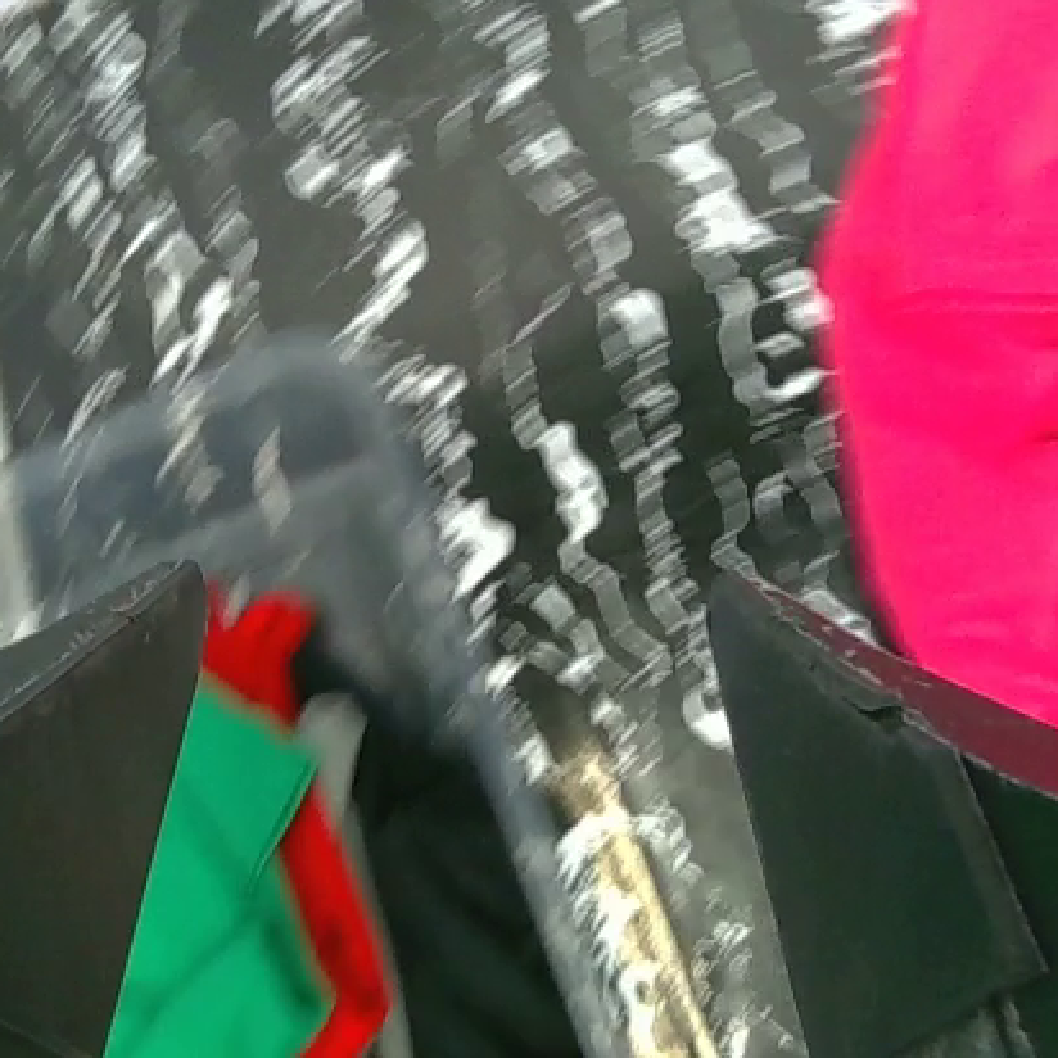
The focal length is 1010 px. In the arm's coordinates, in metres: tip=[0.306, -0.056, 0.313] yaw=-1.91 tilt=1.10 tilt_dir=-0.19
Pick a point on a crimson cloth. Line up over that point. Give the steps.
Crimson cloth: at (250, 650)
Going straight down, the gripper lands at: (643, 644)
Offset right in the image ≈ -0.163 m
Offset up in the image ≈ -0.006 m
Image right, in the arm's axes = (cos(yaw), sin(yaw)) = (cos(-1.91), sin(-1.91)) = (-0.333, -0.943)
Image up, in the arm's axes = (-sin(yaw), cos(yaw)) = (0.943, -0.333)
Move = offset right · image right + offset up · image up = -0.163 · (-0.333, -0.943) + (-0.006) · (0.943, -0.333) = (0.049, 0.156) m
Target = tip + move = (0.306, -0.056) + (0.049, 0.156) = (0.355, 0.100) m
Length of the move = √(0.049² + 0.156²) = 0.164 m
Lined up before the move (within 0.02 m)? 0.164 ≥ 0.02, so no
